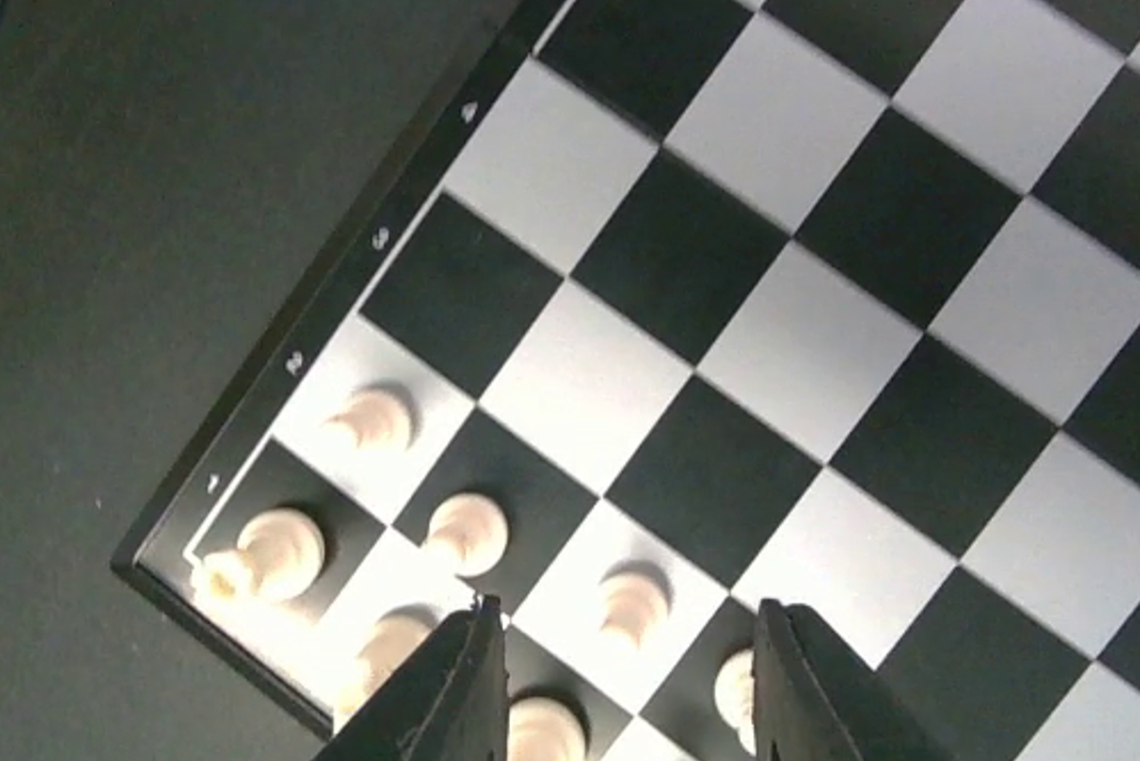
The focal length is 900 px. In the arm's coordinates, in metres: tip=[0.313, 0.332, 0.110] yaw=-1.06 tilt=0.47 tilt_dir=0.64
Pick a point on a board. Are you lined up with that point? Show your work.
Board: pixel (857, 259)
Going straight down, the gripper lands at: (653, 516)
Gap right in the picture: about 0.040 m
Gap up in the picture: about 0.051 m
Picture right, in the arm's axes = (cos(yaw), sin(yaw)) = (cos(-1.06), sin(-1.06)) = (0.489, -0.872)
Picture up, in the arm's axes = (-sin(yaw), cos(yaw)) = (0.872, 0.489)
Move = gap right * picture right + gap up * picture up = 0.040 * (0.489, -0.872) + 0.051 * (0.872, 0.489) = (0.064, -0.010) m
New position = tip + move = (0.313, 0.332) + (0.064, -0.010) = (0.377, 0.322) m
Distance to move = sqrt(0.064^2 + (-0.010)^2) = 0.065 m
Lined up (within 0.02 m)? 0.065 >= 0.02, so no
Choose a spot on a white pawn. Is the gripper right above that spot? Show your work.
White pawn: pixel (549, 741)
Going straight down, the gripper lands at: (653, 516)
Gap right in the picture: about -0.020 m
Gap up in the picture: about -0.042 m
Picture right, in the arm's axes = (cos(yaw), sin(yaw)) = (cos(-1.06), sin(-1.06)) = (0.489, -0.872)
Picture up, in the arm's axes = (-sin(yaw), cos(yaw)) = (0.872, 0.489)
Move = gap right * picture right + gap up * picture up = -0.020 * (0.489, -0.872) + (-0.042) * (0.872, 0.489) = (-0.046, -0.003) m
New position = tip + move = (0.313, 0.332) + (-0.046, -0.003) = (0.267, 0.329) m
Distance to move = sqrt((-0.046)^2 + (-0.003)^2) = 0.046 m
Lined up (within 0.02 m)? 0.046 >= 0.02, so no
